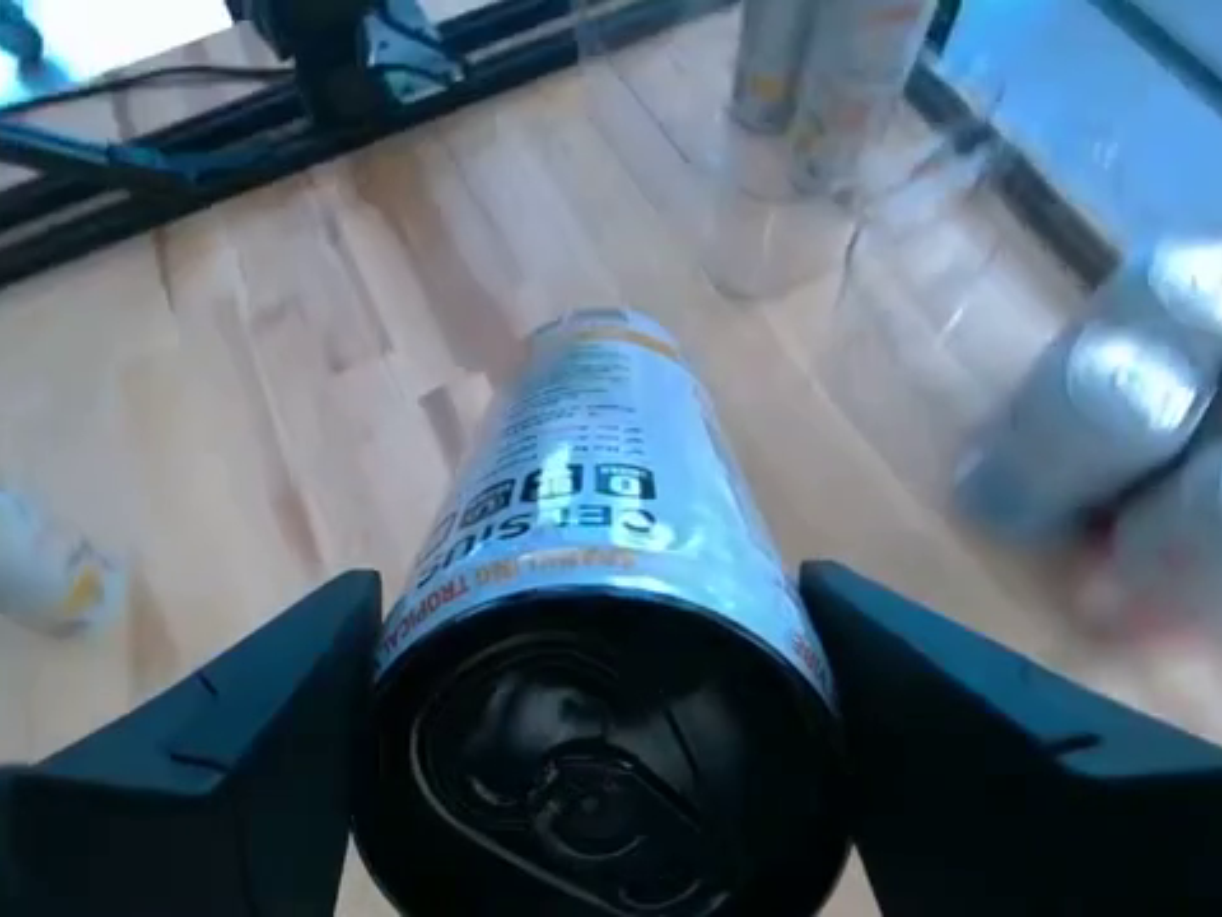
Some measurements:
### Give me the range from the camera to the silver can at (1098, 419).
[A] 342 millimetres
[B] 544 millimetres
[C] 215 millimetres
[D] 865 millimetres
[A] 342 millimetres

### I'm curious how long the silver can at (1098, 419) is.
[A] 344 millimetres
[B] 120 millimetres
[C] 203 millimetres
[B] 120 millimetres

### Report the depth value at the white can at (871, 64).
[A] 887 millimetres
[B] 451 millimetres
[B] 451 millimetres

### How far apart, point to point, are the white can at (871, 64) and the silver-topped can at (1195, 289)?
[A] 59 millimetres
[B] 197 millimetres
[C] 32 millimetres
[D] 107 millimetres
[B] 197 millimetres

### Where along the depth axis is the silver-topped can at (1195, 289), counting from the camera?
[A] 363 millimetres
[B] 528 millimetres
[A] 363 millimetres

